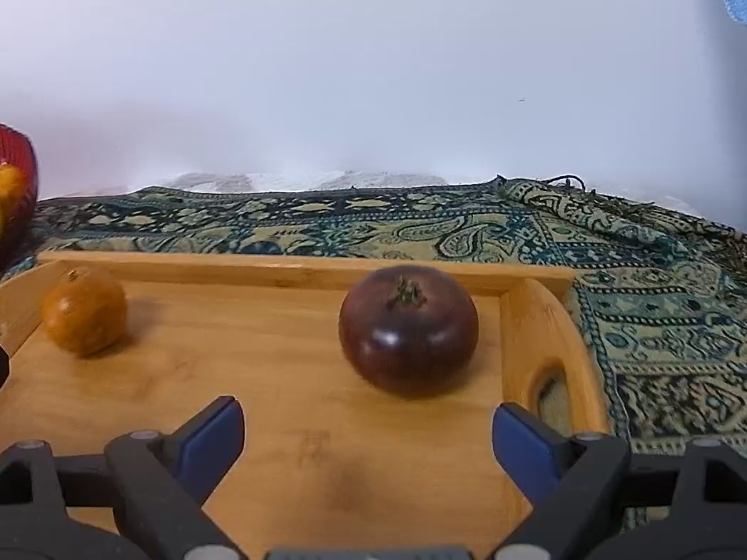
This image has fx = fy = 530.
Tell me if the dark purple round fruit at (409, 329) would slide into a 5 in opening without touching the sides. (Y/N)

Y

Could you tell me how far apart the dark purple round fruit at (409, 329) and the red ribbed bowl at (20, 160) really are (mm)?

Roughly 438 mm

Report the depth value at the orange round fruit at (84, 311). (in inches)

Roughly 10.3 in

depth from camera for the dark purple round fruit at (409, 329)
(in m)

Roughly 0.227 m

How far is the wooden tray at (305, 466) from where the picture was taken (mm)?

Roughly 215 mm

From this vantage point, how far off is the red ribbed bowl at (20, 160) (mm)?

Roughly 434 mm

